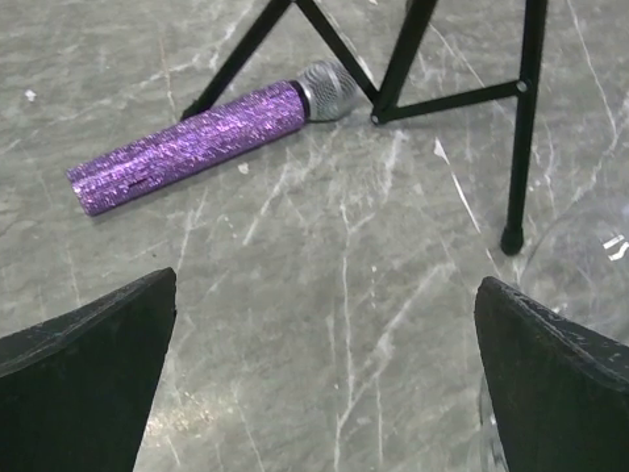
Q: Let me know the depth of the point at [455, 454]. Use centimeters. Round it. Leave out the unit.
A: 36
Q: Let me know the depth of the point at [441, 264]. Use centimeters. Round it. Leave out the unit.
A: 42
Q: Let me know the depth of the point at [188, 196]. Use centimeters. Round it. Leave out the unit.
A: 41
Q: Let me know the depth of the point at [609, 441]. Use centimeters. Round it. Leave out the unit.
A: 7
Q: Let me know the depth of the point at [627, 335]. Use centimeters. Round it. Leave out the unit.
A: 41
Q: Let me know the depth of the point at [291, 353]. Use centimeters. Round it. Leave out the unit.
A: 37
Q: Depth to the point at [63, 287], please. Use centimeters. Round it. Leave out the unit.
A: 37
